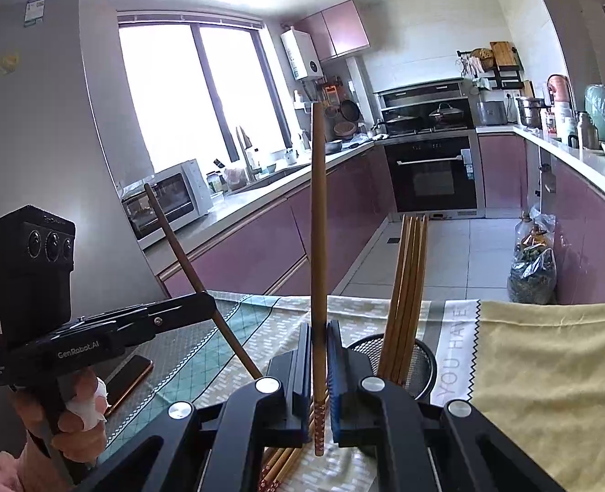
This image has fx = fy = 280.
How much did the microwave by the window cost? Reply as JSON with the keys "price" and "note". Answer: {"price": null, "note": "The photo doesn't show what the microwave cost, so I can't tell."}
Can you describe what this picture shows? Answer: A gripper holds a wooden chopstick above a cloth-covered table, with another hand-held gripper at the left and a kitchen with purple cabinets in the background.
Measure how far the spot at <225, 63> and the spot at <164, 78> are from each other. I need it in m. Answer: 0.63 meters
Does the phone at <130, 378> appear closer to the camera than the spot at <251, 228> in this picture? Write 1 for yes and 0 for no. Answer: 1
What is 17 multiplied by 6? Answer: 17 multiplied by 6 is 102.
The spot at <405, 197> is how far from the phone at <130, 378>, in m? Answer: 2.42 meters
What's the distance from my viewpoint to the spot at <504, 94>, in m? Answer: 1.80 meters
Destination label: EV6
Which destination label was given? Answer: EV6
